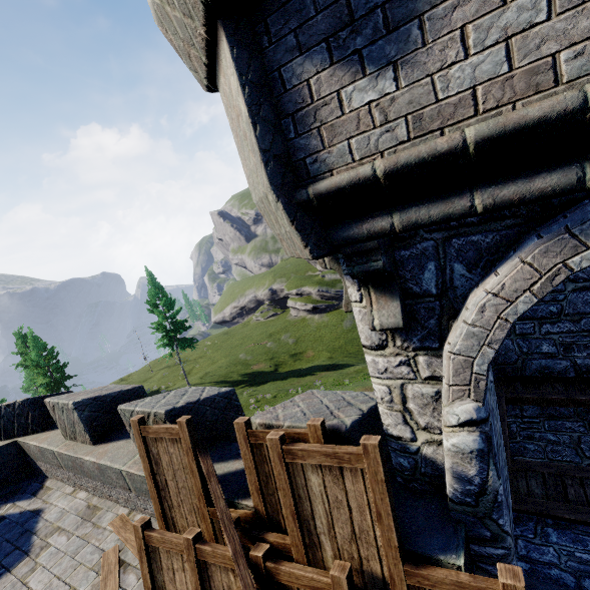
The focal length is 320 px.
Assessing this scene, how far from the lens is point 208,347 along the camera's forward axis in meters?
56.8

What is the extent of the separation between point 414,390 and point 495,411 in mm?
1017

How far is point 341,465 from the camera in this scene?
116 inches

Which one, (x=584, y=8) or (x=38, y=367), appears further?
(x=38, y=367)

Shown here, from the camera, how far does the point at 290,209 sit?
8.17 feet

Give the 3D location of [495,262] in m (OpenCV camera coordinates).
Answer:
(1.55, -0.24, 2.43)

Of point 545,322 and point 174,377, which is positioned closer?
point 545,322

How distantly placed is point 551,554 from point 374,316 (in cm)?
350

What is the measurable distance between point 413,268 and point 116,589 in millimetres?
5948

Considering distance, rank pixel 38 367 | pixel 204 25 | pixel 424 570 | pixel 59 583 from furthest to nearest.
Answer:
pixel 38 367 → pixel 59 583 → pixel 424 570 → pixel 204 25

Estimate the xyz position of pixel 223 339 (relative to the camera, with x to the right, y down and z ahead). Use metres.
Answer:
(-12.84, 8.14, 58.63)

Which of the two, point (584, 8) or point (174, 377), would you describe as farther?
point (174, 377)

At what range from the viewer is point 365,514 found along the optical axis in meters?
2.96

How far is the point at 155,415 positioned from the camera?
5.00m

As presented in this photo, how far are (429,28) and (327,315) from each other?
174ft

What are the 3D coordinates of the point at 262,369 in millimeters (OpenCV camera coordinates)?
(-4198, 9964, 42688)

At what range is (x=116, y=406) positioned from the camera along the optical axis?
7.17 metres

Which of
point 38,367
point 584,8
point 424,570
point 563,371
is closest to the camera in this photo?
point 584,8

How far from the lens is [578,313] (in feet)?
18.1

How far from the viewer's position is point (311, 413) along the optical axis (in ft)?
12.6

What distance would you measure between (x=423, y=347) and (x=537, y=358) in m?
4.77

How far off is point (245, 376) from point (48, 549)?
36064 millimetres

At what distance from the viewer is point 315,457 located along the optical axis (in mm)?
3077
